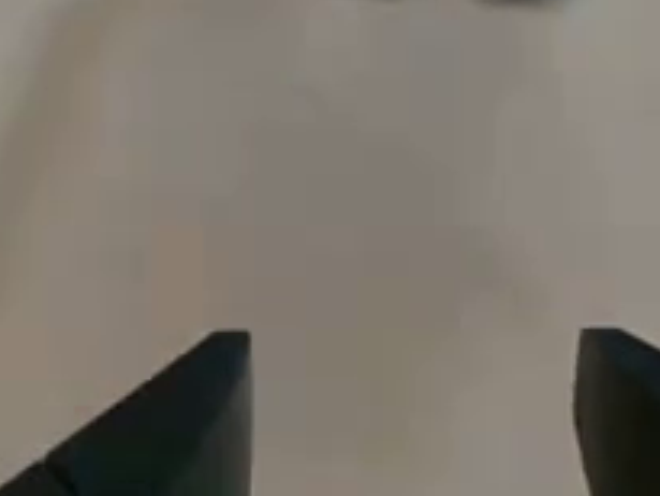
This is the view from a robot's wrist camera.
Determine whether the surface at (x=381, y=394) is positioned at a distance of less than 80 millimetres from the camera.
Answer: no
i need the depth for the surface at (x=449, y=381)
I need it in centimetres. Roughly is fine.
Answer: 21 centimetres
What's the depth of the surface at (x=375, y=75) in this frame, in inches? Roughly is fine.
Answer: 10 inches
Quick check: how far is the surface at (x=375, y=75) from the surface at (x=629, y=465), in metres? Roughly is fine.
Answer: 0.18 metres
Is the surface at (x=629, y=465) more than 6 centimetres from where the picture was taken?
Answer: yes
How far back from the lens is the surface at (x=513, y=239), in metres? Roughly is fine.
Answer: 0.23 metres
